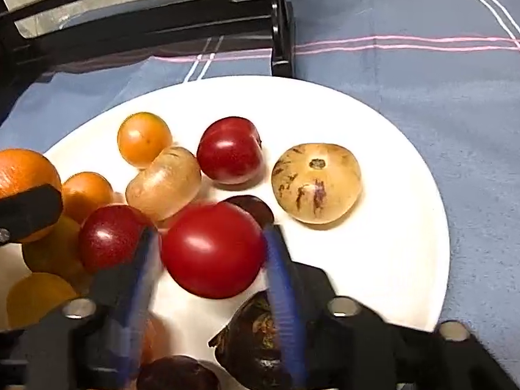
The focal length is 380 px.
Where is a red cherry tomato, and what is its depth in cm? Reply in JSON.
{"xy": [211, 251], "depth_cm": 10.2}
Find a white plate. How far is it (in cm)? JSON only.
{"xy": [384, 256], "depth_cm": 15.2}
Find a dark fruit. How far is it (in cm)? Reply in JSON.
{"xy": [177, 389], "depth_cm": 11.4}
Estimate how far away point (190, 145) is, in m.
0.26
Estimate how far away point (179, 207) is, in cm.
19.6
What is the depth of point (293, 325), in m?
0.07
